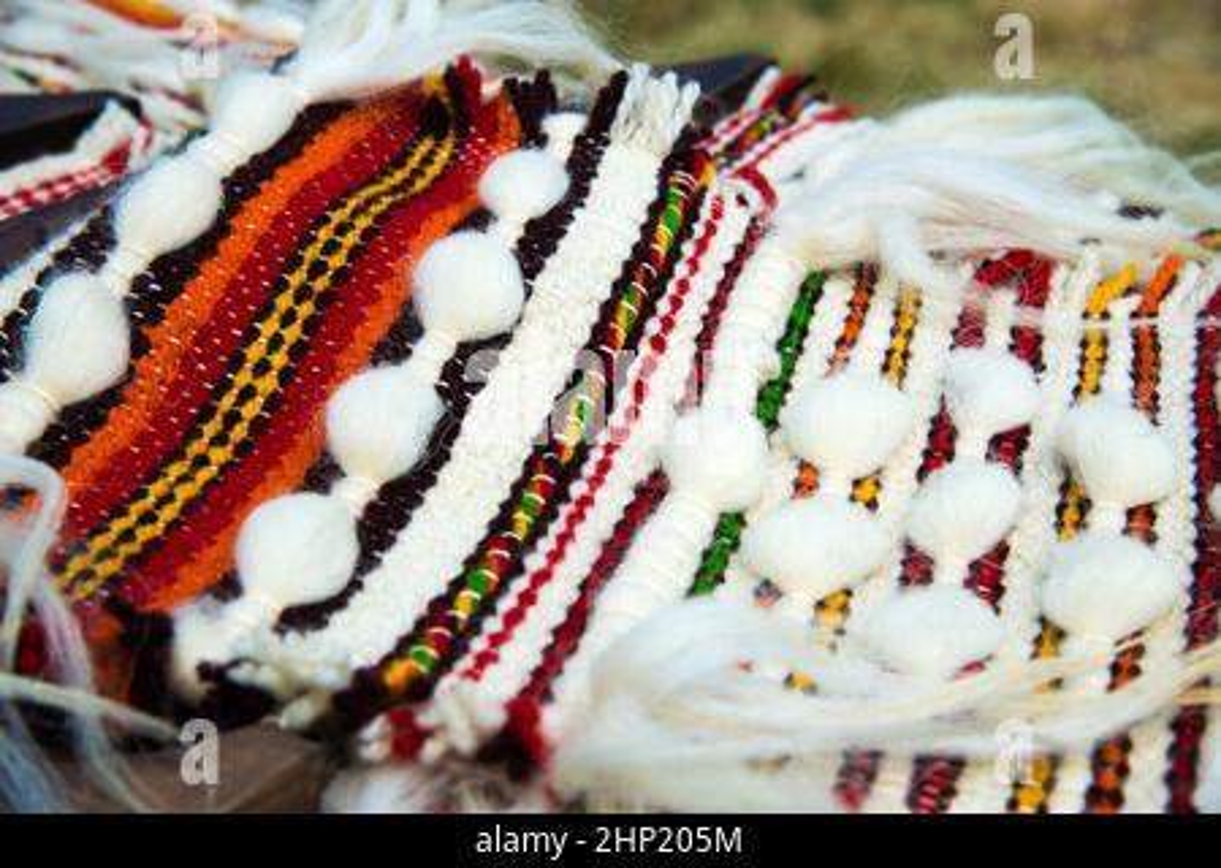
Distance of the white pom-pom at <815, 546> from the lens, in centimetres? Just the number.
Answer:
54.3
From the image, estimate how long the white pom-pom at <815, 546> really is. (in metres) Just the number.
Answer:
0.033
